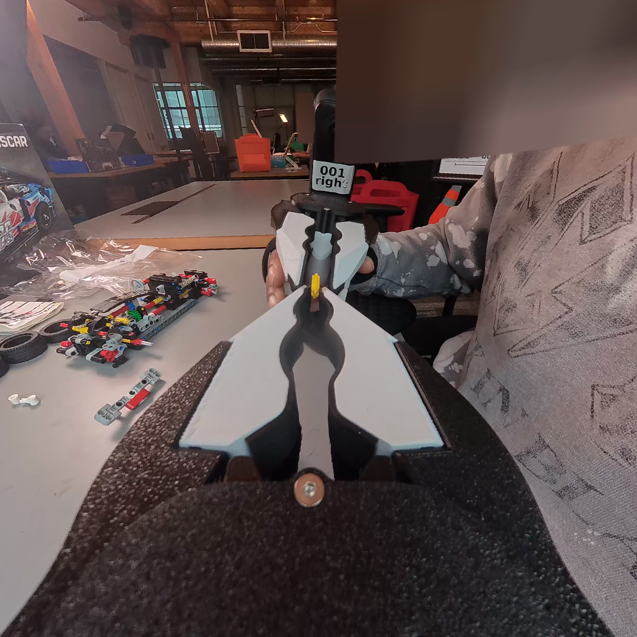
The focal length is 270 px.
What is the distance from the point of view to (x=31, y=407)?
280mm

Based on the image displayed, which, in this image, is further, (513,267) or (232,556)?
(513,267)

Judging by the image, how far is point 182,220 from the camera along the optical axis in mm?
809

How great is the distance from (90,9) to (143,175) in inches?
118.49

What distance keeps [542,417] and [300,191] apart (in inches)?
50.66

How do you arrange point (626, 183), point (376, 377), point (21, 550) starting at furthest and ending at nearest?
point (21, 550)
point (626, 183)
point (376, 377)

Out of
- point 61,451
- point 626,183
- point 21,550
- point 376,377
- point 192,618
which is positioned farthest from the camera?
point 61,451

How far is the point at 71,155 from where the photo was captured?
2.907 meters

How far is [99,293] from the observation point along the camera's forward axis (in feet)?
1.605

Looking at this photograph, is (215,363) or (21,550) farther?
(21,550)

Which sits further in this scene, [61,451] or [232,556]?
[61,451]

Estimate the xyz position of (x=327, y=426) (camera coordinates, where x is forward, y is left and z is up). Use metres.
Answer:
(0.256, -0.008, -0.104)

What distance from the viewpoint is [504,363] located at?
0.655ft

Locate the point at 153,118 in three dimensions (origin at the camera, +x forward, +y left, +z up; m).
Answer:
(4.805, 2.973, 3.594)

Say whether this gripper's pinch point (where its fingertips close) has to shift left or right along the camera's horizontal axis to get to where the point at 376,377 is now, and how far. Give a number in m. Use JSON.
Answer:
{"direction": "right", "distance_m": 0.018}

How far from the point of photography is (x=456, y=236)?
0.356m

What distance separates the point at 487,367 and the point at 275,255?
0.689 feet

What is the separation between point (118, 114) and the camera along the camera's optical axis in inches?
163.91

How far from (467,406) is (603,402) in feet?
0.405

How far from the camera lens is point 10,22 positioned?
0.408 meters

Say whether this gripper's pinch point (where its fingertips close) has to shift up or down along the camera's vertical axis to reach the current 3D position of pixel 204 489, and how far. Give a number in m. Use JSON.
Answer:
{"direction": "down", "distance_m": 0.048}

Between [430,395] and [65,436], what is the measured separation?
33.4 centimetres

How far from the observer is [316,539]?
0.045m

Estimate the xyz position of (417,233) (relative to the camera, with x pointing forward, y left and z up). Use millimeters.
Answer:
(387, -143, 123)

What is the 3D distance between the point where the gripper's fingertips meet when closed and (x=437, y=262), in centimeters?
28.5

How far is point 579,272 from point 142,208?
1.174 metres

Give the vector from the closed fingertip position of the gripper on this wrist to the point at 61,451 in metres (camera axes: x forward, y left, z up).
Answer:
(0.087, 0.230, -0.133)
